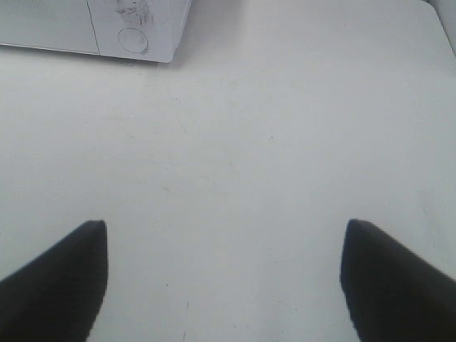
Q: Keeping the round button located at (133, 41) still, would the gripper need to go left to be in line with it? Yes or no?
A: Yes
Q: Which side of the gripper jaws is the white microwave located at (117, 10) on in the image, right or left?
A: left
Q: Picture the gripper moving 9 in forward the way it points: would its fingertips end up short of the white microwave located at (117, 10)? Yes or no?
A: Yes
